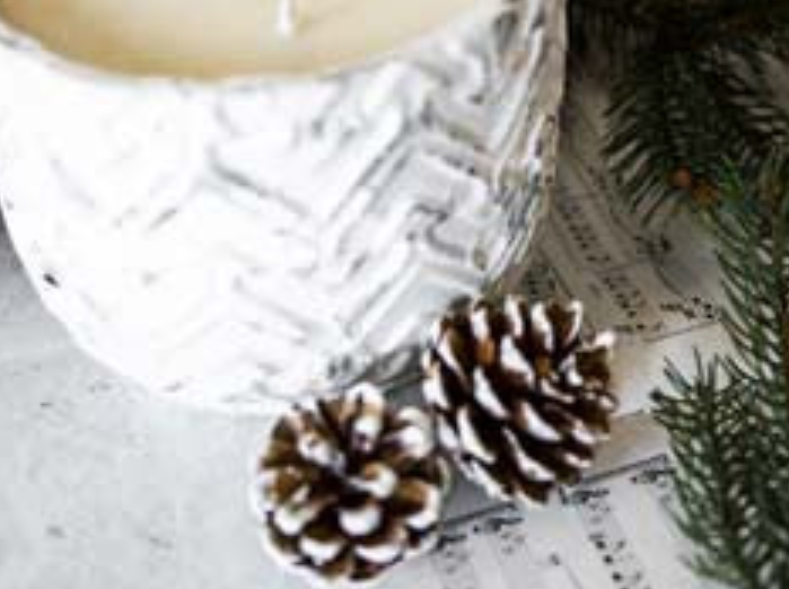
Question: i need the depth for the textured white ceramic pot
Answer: 424 mm

